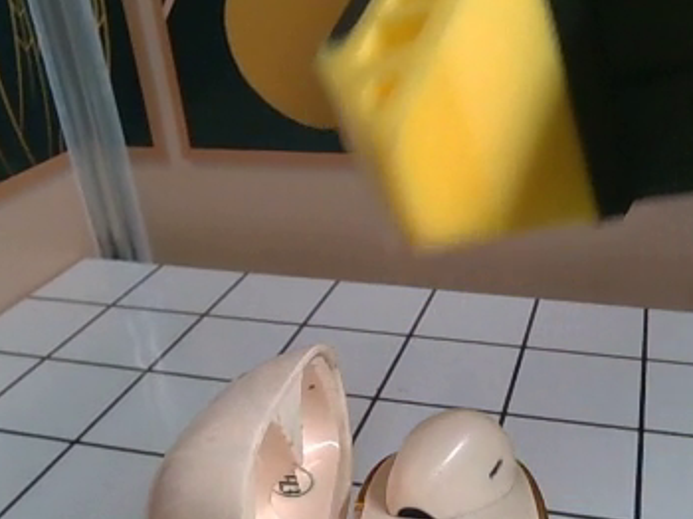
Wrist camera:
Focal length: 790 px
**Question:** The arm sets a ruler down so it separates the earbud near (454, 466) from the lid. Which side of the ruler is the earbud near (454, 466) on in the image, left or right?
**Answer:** right

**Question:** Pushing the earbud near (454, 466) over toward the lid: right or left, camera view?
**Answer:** left

